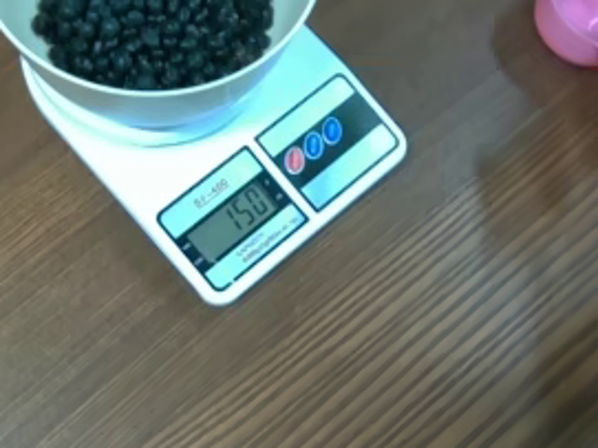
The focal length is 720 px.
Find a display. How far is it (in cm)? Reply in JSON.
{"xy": [248, 208], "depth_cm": 39.5}
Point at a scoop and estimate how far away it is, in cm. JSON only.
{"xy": [596, 25], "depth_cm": 44.8}
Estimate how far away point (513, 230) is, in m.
0.423
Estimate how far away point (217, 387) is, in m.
0.394
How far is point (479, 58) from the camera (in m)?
0.446
